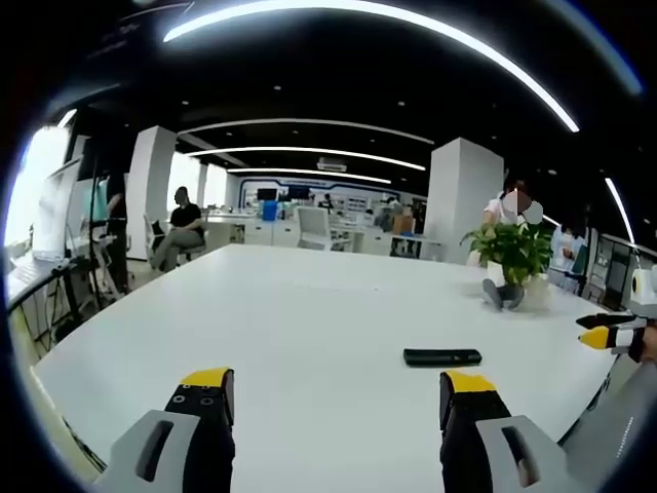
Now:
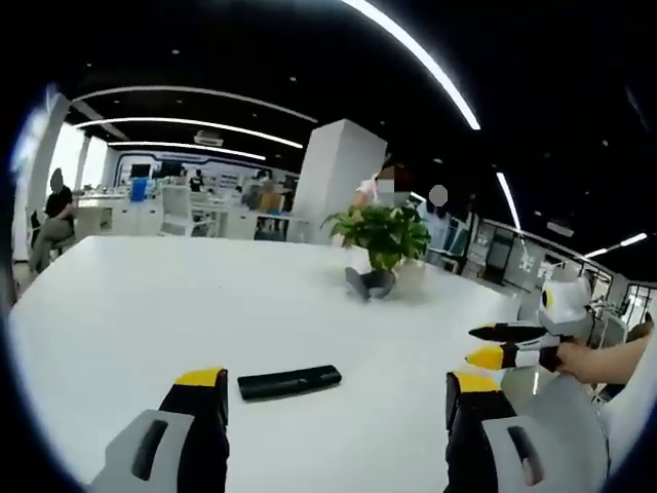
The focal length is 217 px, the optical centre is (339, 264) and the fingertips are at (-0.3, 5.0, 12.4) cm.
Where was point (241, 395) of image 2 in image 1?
[406, 362]
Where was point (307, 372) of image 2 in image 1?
[457, 352]
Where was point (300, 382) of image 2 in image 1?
[453, 358]
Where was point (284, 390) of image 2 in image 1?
[439, 362]
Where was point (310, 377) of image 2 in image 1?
[459, 356]
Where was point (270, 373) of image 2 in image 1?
[429, 349]
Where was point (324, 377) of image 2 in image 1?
[470, 357]
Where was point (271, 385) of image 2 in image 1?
[430, 357]
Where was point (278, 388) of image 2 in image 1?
[435, 360]
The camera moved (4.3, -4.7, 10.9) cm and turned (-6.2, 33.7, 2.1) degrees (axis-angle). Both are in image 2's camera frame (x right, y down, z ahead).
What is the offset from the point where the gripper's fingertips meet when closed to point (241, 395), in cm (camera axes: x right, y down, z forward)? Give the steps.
Match in image 1: (406, 362)
Lens distortion: too large to triangulate
Depth ≈ 22.1 cm
Right of the camera ≈ -12.6 cm
Down from the camera ≈ 16.9 cm
Offset = (right, down, depth) - fingertips = (-12.6, 16.9, 22.1) - (-0.3, 5.0, 12.4) = (-12.3, 11.9, 9.7) cm
Between the fingers? no
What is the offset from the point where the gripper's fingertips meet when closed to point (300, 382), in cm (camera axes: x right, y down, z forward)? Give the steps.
Match in image 1: (453, 358)
Lens distortion: significant, but it mostly cancels in the depth
Without the rotation = (453, 358) rotated by (6.2, -33.7, -2.1) degrees = (317, 321)
Shift in y = 321 - 382 = -61 px
Pixels from centre = 321 - 264 = 57 px
Depth = (focal length * move down - pixels from centre * move ahead) / shift = (217 * (-4.7) - 57 * 10.9) / (-61) = (-1019.9 - 621.3) / (-61) = -1641.2 / (-61) = 26.9 cm
Right of the camera ≈ -5.5 cm
Down from the camera ≈ 16.5 cm
Offset = (right, down, depth) - fingertips = (-5.5, 16.5, 26.9) - (-0.3, 5.0, 12.4) = (-5.2, 11.5, 14.5) cm
Between the fingers? no
